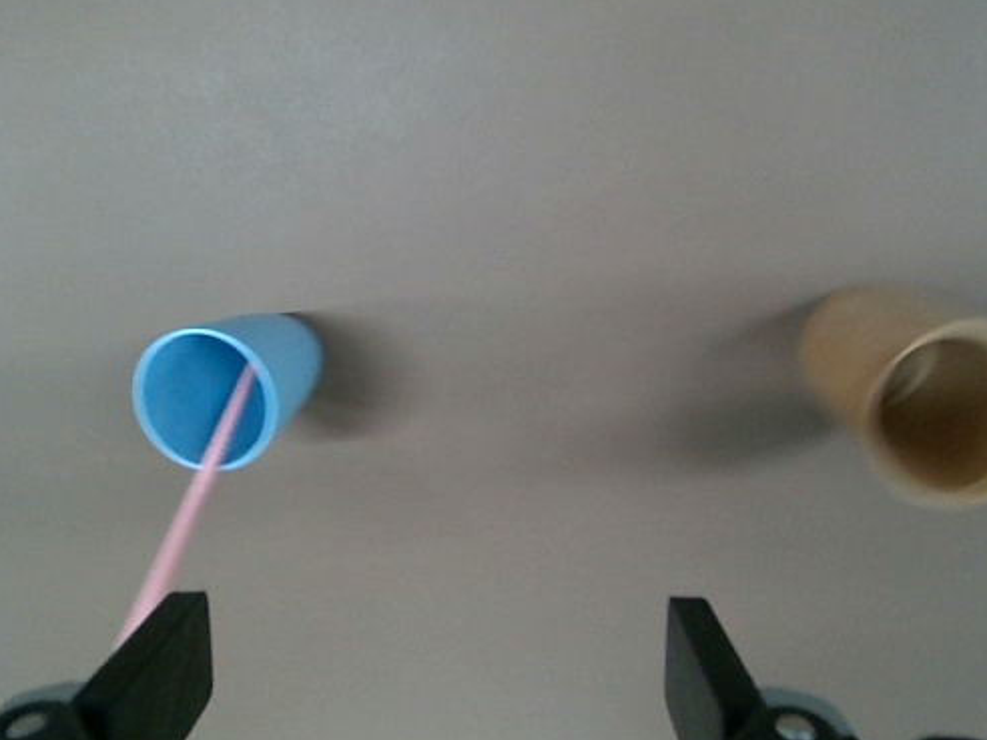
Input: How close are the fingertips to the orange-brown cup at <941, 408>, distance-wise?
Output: 0.354m.
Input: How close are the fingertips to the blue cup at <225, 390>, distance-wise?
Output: 0.363m.
